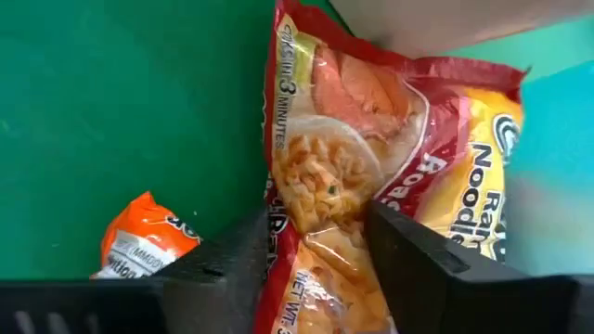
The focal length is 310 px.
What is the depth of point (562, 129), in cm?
15.9
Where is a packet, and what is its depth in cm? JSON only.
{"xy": [393, 126], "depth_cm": 9.9}
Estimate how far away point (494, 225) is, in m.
0.106
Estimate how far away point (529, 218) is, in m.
0.153
